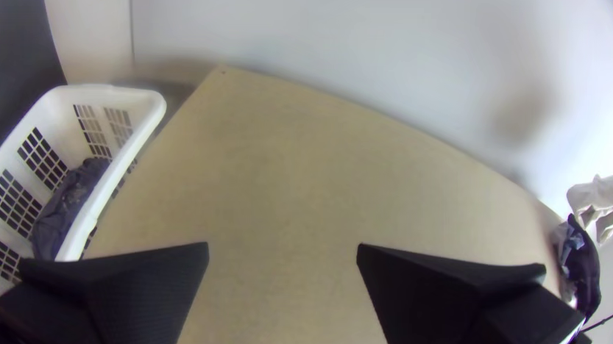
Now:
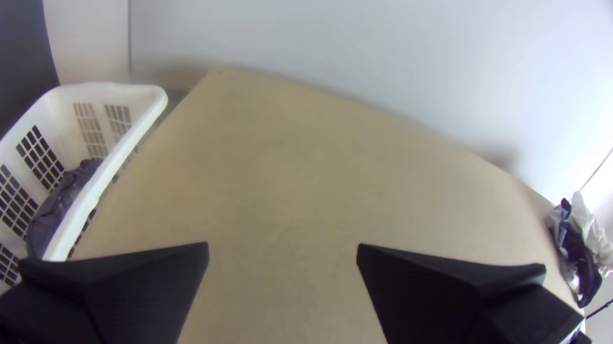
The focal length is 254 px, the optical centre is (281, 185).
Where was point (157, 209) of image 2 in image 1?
[156, 230]
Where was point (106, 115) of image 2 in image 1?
[106, 117]
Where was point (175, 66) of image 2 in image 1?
[179, 60]
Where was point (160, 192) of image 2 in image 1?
[159, 212]
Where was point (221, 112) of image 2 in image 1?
[222, 120]
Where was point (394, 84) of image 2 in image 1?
[407, 86]
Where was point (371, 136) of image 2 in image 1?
[379, 146]
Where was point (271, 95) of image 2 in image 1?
[276, 99]
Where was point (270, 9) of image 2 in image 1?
[277, 3]
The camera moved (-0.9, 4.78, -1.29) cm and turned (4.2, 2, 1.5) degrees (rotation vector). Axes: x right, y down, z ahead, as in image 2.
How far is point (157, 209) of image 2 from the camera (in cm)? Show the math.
Match in image 1: (156, 230)
Lens distortion: too large to triangulate
Estimated depth ≈ 27.2 cm
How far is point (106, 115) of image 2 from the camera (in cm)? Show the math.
Match in image 1: (106, 117)
Lens distortion: too large to triangulate
Estimated depth ≈ 42.7 cm
